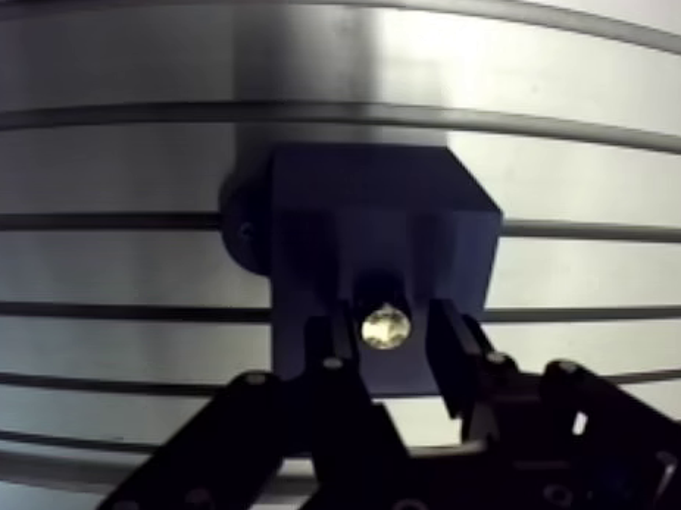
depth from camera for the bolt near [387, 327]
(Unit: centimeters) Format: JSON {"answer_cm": 18.1}
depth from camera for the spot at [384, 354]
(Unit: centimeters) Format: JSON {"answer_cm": 19.3}
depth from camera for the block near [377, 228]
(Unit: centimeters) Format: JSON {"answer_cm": 17.5}
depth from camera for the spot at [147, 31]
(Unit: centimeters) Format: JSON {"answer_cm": 20.3}
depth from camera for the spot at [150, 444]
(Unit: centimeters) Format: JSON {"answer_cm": 31.4}
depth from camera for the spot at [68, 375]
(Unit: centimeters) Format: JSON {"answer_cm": 27.9}
